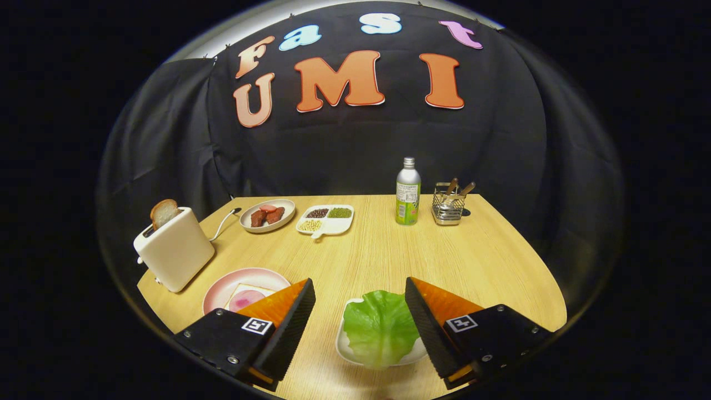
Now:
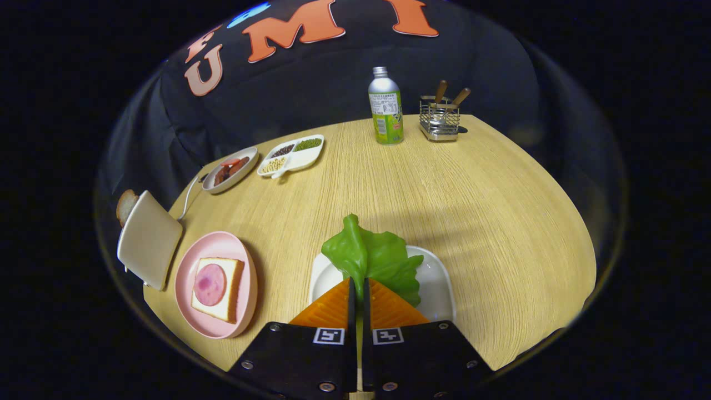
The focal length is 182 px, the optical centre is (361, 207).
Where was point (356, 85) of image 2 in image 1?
[385, 160]
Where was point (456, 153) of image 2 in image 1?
[456, 236]
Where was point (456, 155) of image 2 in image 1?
[455, 238]
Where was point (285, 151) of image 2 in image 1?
[320, 214]
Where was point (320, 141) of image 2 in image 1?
[350, 212]
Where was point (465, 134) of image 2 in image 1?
[467, 217]
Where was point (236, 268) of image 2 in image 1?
hidden
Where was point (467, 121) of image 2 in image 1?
[472, 201]
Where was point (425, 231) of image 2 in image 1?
hidden
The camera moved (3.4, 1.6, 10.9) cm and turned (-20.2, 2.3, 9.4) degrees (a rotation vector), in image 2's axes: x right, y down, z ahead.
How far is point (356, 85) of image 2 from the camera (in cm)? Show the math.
Same point in image 1: (385, 160)
Lens distortion: too large to triangulate
Depth by eye ≈ 46.9 cm
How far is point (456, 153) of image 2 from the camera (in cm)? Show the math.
Same point in image 1: (456, 236)
Lens distortion: too large to triangulate
Depth by eye ≈ 29.6 cm
